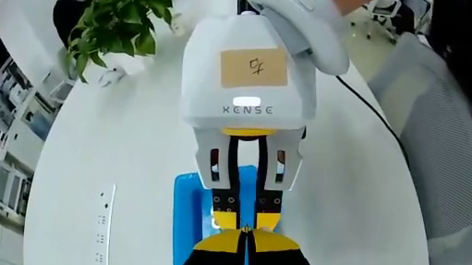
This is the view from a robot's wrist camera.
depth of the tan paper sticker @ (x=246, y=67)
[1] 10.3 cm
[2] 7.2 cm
[2] 7.2 cm
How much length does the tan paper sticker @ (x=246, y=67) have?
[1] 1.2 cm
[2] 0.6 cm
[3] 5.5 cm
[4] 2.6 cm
[4] 2.6 cm
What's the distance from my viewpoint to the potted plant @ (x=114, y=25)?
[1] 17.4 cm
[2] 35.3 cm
[2] 35.3 cm
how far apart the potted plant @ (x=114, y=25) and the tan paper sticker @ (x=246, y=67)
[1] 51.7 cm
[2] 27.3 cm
[1] 51.7 cm
